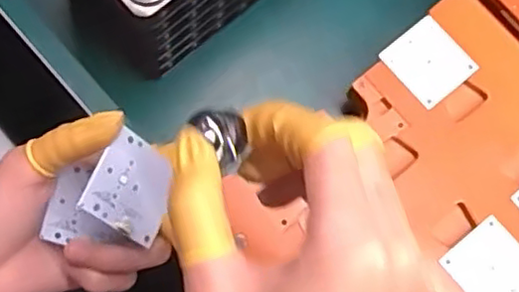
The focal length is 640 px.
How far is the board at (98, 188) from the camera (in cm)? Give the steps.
Edge pixels: (51, 197), (169, 197)
True size ~ 5.7 cm
Size in the image = 169 - 51 = 118 px
Depth = focal length * true size / size in the image = 640 * 5.7 / 118 = 30.9 cm
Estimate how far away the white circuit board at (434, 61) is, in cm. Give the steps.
Edge pixels: (402, 34), (455, 90)
True size ~ 4.9 cm
Size in the image = sqrt((455 - 402)**2 + (90 - 34)**2) = 77 px
Depth = focal length * true size / size in the image = 640 * 4.9 / 77 = 40.7 cm
